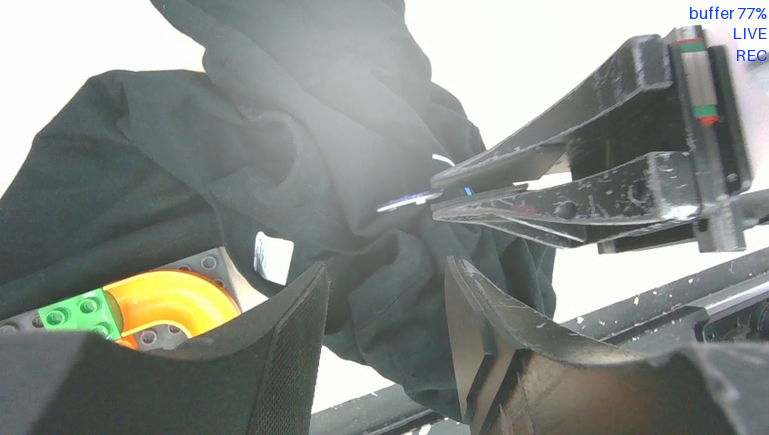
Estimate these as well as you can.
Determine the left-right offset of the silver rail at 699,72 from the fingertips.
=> 102 mm right
